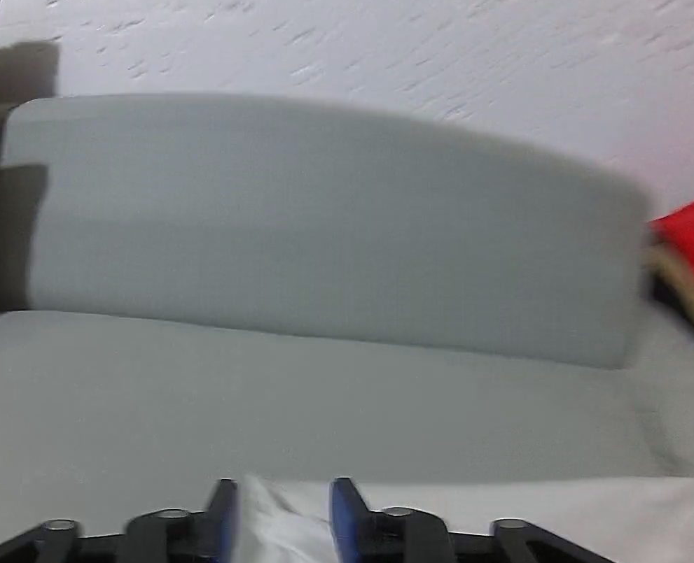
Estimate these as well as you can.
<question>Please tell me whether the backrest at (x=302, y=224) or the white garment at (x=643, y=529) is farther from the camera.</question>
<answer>backrest</answer>
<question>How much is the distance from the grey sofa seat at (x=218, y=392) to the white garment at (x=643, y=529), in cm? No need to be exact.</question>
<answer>39</answer>
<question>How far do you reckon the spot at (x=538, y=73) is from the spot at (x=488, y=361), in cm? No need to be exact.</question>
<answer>40</answer>
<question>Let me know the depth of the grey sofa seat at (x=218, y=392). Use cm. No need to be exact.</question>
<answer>44</answer>
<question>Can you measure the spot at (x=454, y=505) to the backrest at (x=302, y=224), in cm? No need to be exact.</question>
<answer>34</answer>
